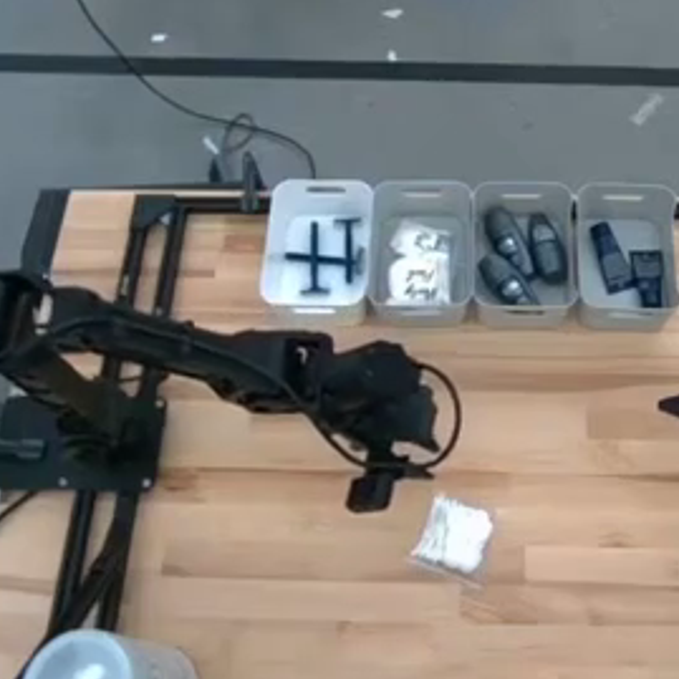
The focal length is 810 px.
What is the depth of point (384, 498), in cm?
84.1
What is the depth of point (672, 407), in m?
0.877
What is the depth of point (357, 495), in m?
0.849
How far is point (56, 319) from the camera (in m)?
0.672
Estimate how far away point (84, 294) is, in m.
0.686
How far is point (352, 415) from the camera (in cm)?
84.0
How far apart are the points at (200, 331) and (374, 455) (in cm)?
23.9
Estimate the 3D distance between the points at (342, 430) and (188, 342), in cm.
19.4
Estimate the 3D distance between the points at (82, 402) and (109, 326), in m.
0.217
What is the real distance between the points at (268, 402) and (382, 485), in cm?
15.7
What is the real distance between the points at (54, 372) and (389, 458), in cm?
34.9
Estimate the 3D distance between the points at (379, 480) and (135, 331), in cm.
29.2
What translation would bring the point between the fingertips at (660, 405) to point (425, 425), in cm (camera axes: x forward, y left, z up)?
-5.2, 25.7, -1.6
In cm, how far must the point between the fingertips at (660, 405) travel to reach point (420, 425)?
26.9
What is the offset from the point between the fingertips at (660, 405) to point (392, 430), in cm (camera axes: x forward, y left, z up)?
-5.4, 29.0, -2.1
